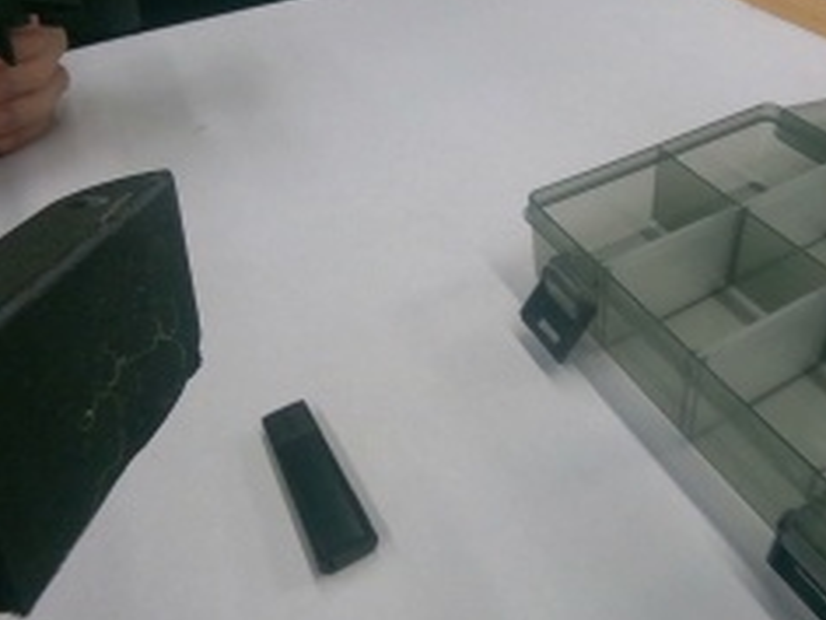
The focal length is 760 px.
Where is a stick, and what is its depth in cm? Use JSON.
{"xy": [320, 485], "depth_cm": 23.3}
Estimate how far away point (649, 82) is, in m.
0.445
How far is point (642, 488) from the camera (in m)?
0.237
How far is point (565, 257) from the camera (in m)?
0.271
